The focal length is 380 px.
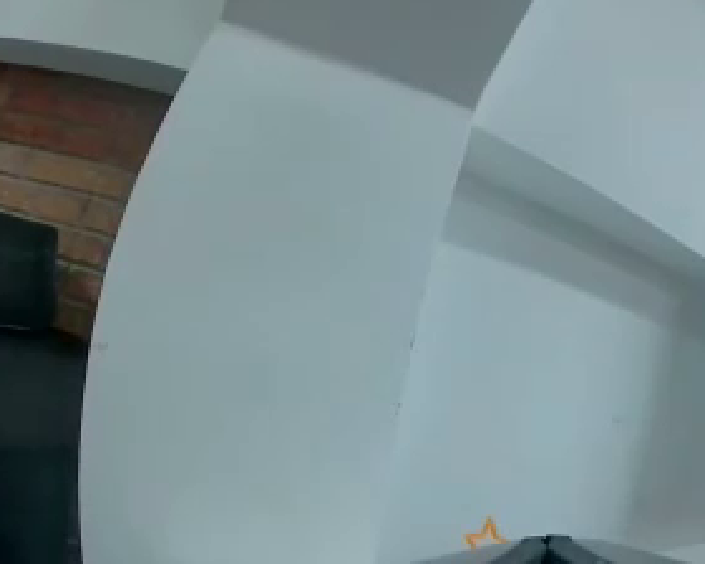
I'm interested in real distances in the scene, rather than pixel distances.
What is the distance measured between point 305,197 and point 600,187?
503 millimetres

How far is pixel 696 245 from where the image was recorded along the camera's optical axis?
0.608 meters

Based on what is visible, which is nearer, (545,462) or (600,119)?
(600,119)

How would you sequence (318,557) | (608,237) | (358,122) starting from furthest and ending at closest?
(608,237) > (358,122) > (318,557)

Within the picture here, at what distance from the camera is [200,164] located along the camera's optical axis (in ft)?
1.706

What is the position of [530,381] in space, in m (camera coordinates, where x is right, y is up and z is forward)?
(0.347, -0.199, 0.694)

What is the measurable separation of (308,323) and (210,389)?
0.142 m

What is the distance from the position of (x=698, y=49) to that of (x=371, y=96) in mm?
960

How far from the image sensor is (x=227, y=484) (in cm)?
46.6

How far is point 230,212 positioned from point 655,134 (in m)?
0.811

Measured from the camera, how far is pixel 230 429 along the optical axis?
477mm

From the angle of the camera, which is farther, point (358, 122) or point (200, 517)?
point (358, 122)

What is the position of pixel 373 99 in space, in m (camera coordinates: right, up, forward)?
(0.016, 0.256, 0.549)

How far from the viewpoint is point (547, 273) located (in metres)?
0.728

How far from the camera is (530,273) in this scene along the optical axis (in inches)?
28.54

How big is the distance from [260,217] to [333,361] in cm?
19.9

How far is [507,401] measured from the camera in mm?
685

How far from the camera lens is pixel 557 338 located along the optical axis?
0.710m

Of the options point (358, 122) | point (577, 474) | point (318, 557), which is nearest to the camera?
point (318, 557)

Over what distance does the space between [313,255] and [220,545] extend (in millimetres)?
384

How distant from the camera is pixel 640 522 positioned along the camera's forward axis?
2.164 feet

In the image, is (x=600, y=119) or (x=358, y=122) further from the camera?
(x=600, y=119)

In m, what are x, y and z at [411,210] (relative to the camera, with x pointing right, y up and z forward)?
(0.076, 0.099, 0.532)
